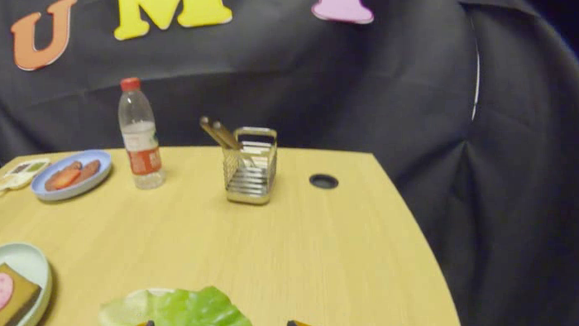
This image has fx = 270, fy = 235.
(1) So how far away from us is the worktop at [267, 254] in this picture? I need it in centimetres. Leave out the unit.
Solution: 31.6
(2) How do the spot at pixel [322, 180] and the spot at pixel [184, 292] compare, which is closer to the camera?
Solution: spot at pixel [184, 292]
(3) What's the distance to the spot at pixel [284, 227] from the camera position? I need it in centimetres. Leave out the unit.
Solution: 36.9
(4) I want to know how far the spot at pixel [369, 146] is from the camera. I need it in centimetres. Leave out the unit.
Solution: 76.9
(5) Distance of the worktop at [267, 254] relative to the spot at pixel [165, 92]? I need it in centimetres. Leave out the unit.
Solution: 59.1
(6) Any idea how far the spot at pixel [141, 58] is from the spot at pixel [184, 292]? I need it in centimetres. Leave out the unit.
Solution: 70.9
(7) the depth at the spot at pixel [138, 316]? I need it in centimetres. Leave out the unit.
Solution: 18.4
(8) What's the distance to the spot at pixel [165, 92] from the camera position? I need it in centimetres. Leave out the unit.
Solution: 66.3
